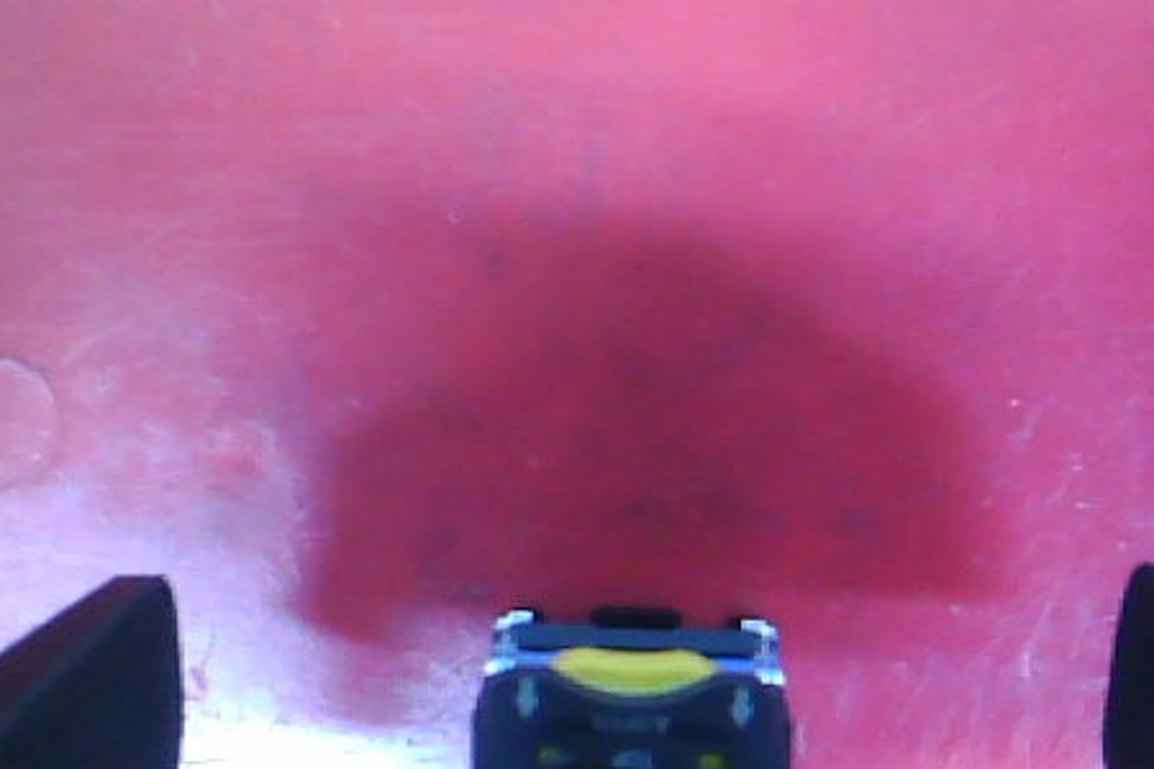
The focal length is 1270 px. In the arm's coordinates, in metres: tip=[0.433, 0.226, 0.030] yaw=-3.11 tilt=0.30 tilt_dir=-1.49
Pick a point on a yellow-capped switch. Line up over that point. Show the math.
Yellow-capped switch: pixel (629, 762)
Spot straight below the gripper: (649, 664)
Error right in the picture ≈ -0.002 m
Error up in the picture ≈ -0.006 m
Picture right, in the arm's axes = (cos(yaw), sin(yaw)) = (cos(-3.11), sin(-3.11)) = (-1.000, -0.032)
Picture up, in the arm's axes = (-sin(yaw), cos(yaw)) = (0.032, -1.000)
Move = error right × picture right + error up × picture up = -0.002 × (-1.000, -0.032) + (-0.006) × (0.032, -1.000) = (0.002, 0.006) m
Target = tip + move = (0.433, 0.226) + (0.002, 0.006) = (0.435, 0.232) m
Length of the move = √(0.002² + 0.006²) = 0.006 m
Already lined up (within 0.02 m)? 0.006 < 0.02, so yes
